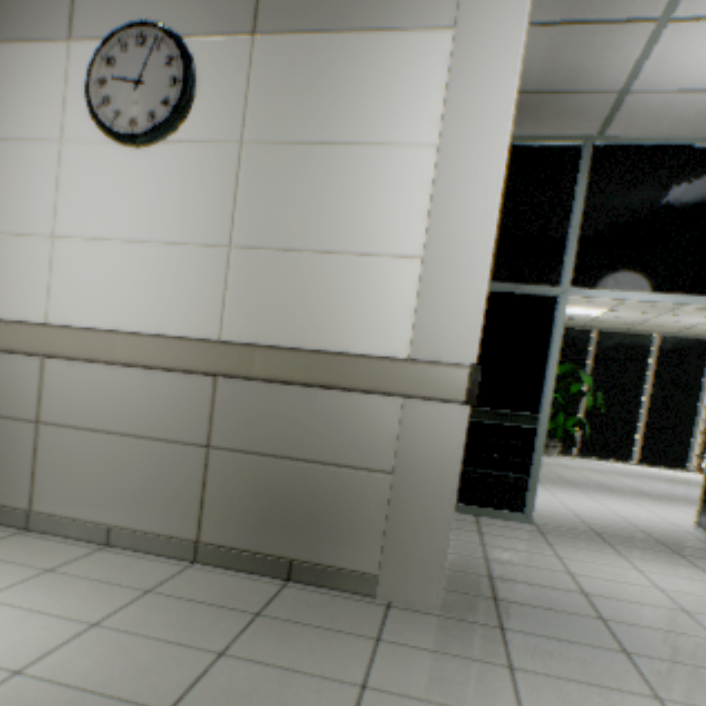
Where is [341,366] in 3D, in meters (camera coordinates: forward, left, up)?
(3.43, 0.07, -0.08)

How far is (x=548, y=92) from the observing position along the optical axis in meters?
5.91

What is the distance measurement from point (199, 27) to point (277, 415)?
194 centimetres

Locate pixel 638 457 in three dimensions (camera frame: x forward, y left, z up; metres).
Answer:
(19.11, -6.92, -2.77)

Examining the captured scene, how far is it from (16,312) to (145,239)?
2.78ft

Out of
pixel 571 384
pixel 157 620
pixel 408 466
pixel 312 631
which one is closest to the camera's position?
pixel 157 620

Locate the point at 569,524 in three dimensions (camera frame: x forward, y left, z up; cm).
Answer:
(682, -193, -161)

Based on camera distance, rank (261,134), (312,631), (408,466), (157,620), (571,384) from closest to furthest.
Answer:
1. (157,620)
2. (312,631)
3. (408,466)
4. (261,134)
5. (571,384)

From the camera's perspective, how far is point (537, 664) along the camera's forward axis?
2.79m

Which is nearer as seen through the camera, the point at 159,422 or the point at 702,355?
the point at 159,422

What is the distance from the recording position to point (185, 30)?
3.71 meters

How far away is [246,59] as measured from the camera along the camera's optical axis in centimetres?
365

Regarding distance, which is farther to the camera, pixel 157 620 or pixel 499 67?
pixel 499 67

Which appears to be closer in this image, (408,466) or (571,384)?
(408,466)

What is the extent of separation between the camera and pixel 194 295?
360 centimetres

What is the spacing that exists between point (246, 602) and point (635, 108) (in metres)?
4.88

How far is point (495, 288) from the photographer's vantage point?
263 inches

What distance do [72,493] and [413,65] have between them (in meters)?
2.68

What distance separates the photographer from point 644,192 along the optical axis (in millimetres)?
6637

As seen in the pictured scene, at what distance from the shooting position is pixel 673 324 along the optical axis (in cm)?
1762

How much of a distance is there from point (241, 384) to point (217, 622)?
4.14ft

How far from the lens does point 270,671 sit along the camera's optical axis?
2.27 meters

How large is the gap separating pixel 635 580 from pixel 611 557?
2.23ft
